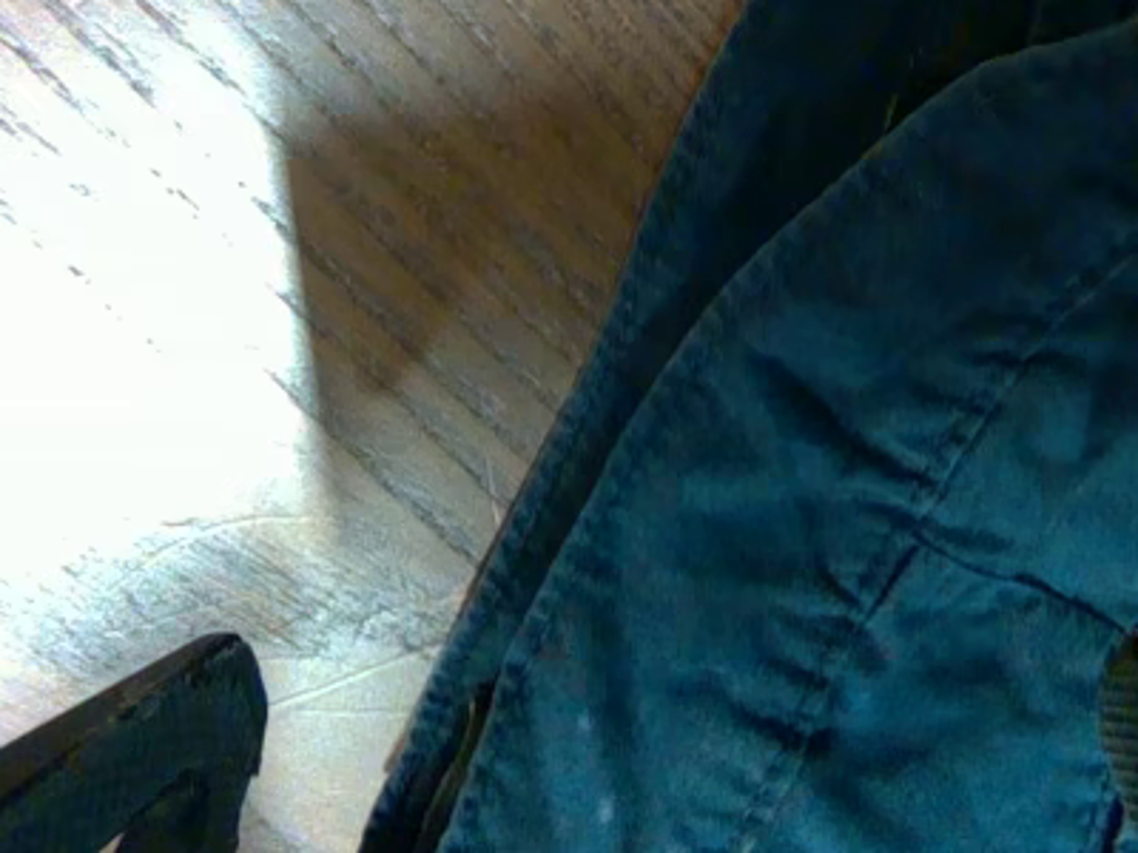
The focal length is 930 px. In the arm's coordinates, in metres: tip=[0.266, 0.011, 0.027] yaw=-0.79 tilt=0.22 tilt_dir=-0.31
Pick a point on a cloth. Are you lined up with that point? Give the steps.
Cloth: at (1091, 351)
Spot straight below the gripper: (622, 495)
Error right in the image: about 0.070 m
Error up in the image: about 0.018 m
Image right, in the arm's axes = (cos(yaw), sin(yaw)) = (cos(-0.79), sin(-0.79)) = (0.704, -0.710)
Image up, in the arm's axes = (-sin(yaw), cos(yaw)) = (0.710, 0.704)
Move = error right * image right + error up * image up = 0.070 * (0.704, -0.710) + 0.018 * (0.710, 0.704) = (0.062, -0.037) m
Target = tip + move = (0.266, 0.011) + (0.062, -0.037) = (0.328, -0.026) m
Distance to move = sqrt(0.062^2 + (-0.037)^2) = 0.072 m
Lined up (within 0.02 m)? 0.072 >= 0.02, so no
